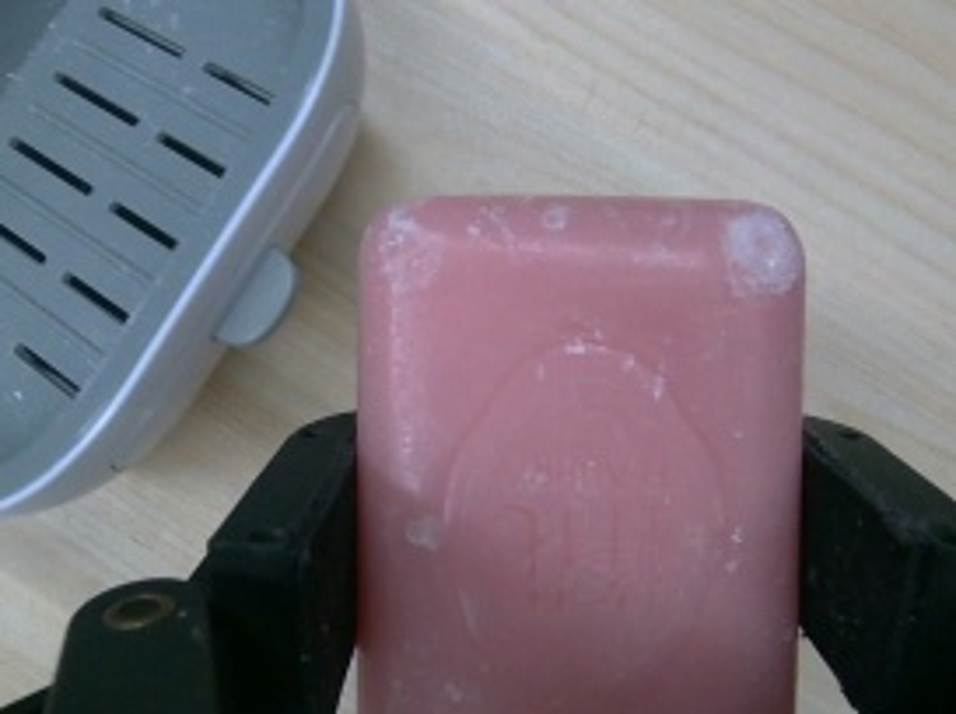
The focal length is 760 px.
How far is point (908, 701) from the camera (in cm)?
7.2
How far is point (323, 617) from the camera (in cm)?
7.7
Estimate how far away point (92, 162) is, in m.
0.148
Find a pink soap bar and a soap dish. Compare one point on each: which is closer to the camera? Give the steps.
Pink soap bar: at (583, 330), depth ≈ 8.2 cm
Soap dish: at (103, 145), depth ≈ 14.8 cm
Depths: 8.2 < 14.8
Closer to the camera: pink soap bar
